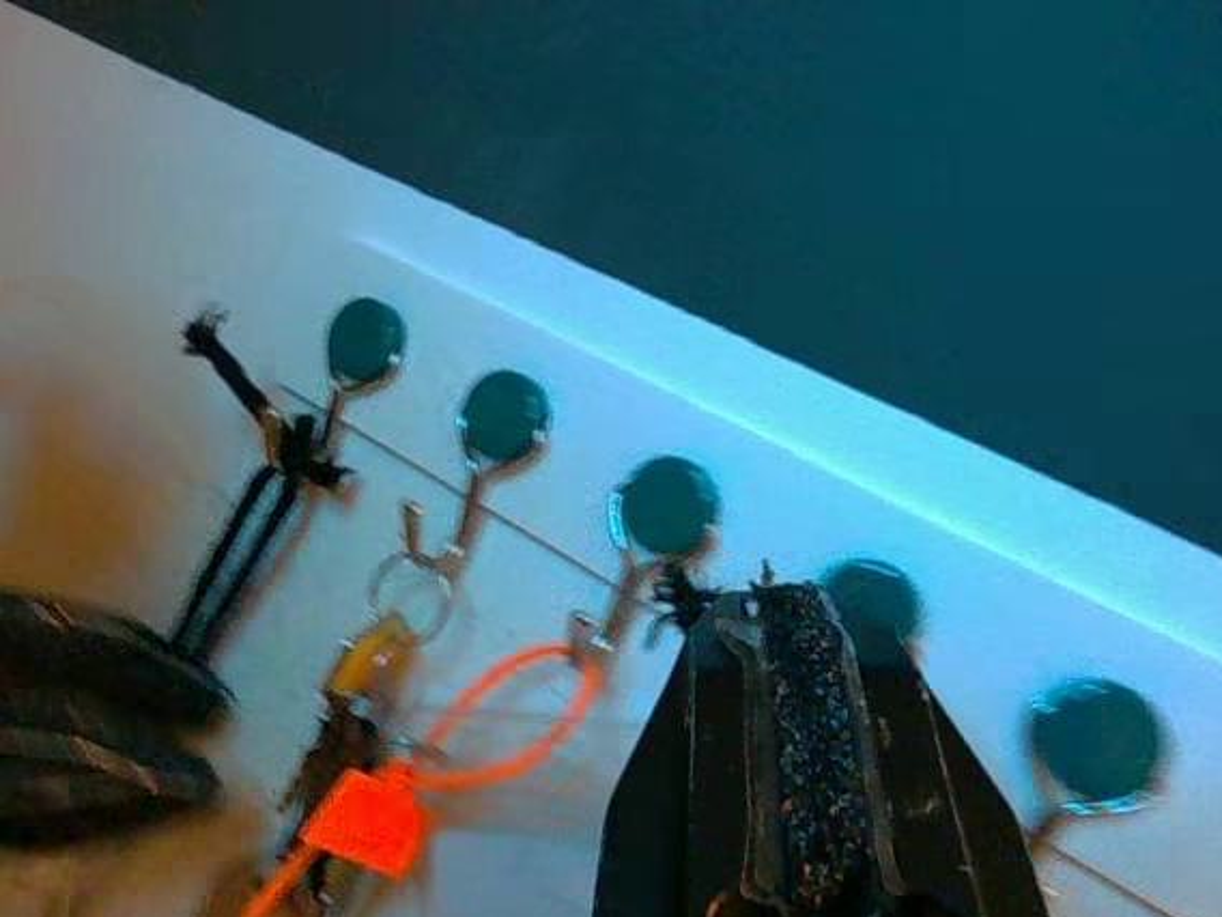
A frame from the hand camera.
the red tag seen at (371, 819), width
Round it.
Just about 2 cm.
